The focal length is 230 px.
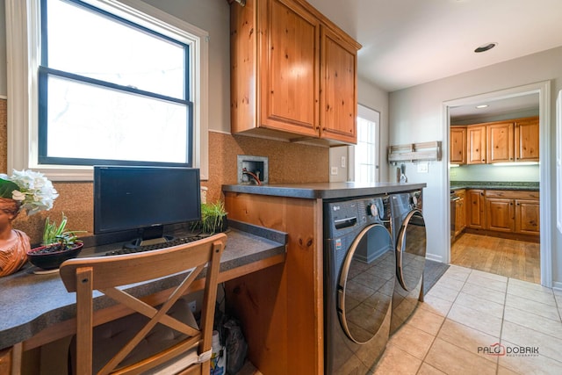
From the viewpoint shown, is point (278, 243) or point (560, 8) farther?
point (560, 8)

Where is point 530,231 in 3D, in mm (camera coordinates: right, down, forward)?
(4235, 744, 3865)

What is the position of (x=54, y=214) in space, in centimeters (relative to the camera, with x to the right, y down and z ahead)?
(-109, 13, 110)

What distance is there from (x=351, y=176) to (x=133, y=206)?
2.41 meters

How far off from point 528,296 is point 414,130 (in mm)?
2216

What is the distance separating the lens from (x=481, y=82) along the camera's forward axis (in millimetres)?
2732

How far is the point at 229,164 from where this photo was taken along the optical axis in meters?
1.70

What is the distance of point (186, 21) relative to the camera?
58.7 inches

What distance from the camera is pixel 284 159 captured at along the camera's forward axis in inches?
80.1

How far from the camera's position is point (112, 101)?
1.32 metres

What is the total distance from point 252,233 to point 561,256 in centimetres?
316

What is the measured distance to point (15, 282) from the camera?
0.76 meters

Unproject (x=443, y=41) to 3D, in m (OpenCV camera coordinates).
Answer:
(1.57, -1.40, 2.19)

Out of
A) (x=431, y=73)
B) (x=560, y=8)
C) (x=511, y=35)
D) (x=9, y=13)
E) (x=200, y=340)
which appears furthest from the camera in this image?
(x=431, y=73)

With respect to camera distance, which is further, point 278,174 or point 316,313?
point 278,174

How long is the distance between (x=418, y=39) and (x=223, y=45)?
1839 millimetres

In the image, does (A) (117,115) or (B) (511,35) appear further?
(B) (511,35)

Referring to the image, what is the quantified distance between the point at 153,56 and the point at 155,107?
13.4 inches

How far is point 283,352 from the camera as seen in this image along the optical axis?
1.21 metres

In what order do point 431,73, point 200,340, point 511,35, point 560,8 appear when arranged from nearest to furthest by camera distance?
point 200,340 → point 560,8 → point 511,35 → point 431,73

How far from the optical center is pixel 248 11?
4.87 feet

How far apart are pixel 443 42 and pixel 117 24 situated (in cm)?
272

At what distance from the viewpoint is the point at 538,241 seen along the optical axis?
12.7 ft
